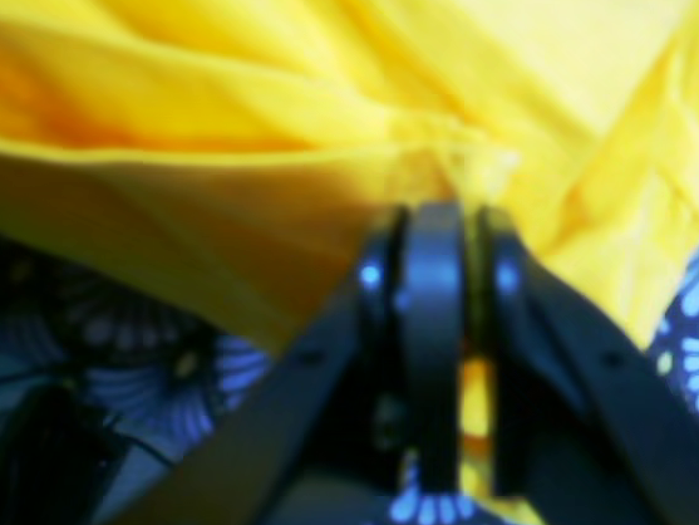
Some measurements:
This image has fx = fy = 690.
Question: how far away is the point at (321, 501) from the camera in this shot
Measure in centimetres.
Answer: 7.5 centimetres

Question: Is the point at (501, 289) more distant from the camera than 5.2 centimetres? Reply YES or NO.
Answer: YES

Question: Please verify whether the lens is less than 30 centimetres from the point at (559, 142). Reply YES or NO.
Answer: YES

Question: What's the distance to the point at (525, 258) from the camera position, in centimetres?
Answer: 9.9 centimetres

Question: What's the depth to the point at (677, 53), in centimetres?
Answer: 14.5 centimetres

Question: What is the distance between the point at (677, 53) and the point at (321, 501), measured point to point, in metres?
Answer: 0.126 metres

